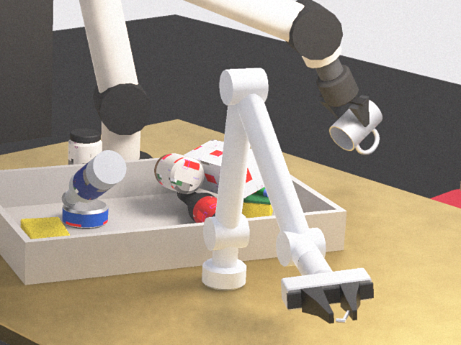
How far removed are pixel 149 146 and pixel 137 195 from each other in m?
0.368

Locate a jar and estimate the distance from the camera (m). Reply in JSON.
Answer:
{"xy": [179, 173], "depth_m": 2.733}

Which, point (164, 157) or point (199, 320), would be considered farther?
point (164, 157)

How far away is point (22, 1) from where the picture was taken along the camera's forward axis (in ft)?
9.276

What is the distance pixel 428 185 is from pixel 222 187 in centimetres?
361.8

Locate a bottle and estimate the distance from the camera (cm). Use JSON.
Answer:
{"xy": [95, 178], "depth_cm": 248.9}

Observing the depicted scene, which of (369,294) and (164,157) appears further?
(164,157)

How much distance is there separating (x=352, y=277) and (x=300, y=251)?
13.0cm

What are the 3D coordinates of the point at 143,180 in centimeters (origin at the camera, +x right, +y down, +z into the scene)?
(-17.2, 1.6, 288.4)

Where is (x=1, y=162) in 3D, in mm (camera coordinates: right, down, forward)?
(-484, -21, 3071)

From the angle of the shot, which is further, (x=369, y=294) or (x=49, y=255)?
(x=49, y=255)

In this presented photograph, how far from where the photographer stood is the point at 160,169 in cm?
277.5

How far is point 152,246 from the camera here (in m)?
2.492

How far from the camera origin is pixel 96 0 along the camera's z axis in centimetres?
288.6

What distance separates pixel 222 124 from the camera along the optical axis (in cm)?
665.5

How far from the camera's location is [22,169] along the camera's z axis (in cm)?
277.5

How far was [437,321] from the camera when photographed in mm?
2355

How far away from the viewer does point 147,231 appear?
248.0 cm

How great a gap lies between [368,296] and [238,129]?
37.3 cm
